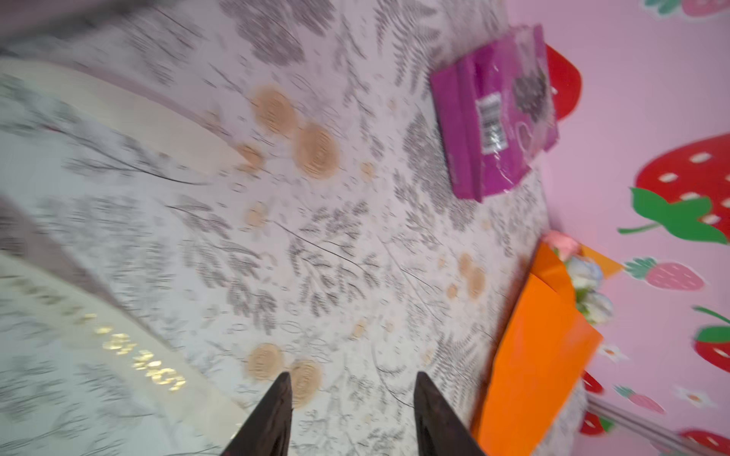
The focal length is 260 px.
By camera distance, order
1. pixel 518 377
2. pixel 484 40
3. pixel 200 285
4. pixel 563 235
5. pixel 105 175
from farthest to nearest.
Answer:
1. pixel 563 235
2. pixel 518 377
3. pixel 484 40
4. pixel 200 285
5. pixel 105 175

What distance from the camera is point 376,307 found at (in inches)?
10.17

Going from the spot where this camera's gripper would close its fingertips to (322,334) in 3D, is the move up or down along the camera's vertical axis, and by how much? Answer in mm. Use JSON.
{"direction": "down", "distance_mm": 28}

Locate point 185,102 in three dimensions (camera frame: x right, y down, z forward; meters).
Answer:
(-0.104, -0.079, 0.157)

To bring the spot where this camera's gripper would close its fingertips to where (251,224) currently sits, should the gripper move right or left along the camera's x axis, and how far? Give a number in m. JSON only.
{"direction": "left", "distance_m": 0.074}

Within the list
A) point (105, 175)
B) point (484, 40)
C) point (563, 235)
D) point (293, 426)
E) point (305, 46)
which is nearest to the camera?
point (105, 175)

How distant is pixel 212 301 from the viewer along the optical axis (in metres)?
0.17

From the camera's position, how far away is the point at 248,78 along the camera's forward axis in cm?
17.5

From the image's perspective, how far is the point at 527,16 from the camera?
0.36m

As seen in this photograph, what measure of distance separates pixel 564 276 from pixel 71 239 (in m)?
0.57

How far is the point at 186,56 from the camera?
0.508 ft

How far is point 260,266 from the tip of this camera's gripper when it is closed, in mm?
123

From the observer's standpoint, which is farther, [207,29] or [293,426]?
[293,426]

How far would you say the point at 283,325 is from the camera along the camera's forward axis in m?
0.20

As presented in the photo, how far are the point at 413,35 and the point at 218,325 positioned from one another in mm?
300

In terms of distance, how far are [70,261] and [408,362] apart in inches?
11.49

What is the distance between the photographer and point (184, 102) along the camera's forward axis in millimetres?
156

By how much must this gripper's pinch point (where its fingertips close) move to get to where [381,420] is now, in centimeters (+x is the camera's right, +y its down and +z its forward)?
(3.1, 13.3, 18.2)

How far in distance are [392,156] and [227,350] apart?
20.9cm

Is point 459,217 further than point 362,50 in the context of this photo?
Yes

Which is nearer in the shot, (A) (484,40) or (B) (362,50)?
(B) (362,50)

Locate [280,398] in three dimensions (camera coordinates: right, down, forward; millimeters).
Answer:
(-23, 46, 78)

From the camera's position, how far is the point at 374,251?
25.0cm

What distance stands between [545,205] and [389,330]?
400 millimetres

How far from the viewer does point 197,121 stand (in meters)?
0.16

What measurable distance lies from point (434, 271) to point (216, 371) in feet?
0.77

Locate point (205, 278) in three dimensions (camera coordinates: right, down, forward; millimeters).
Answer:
(-100, 25, 171)
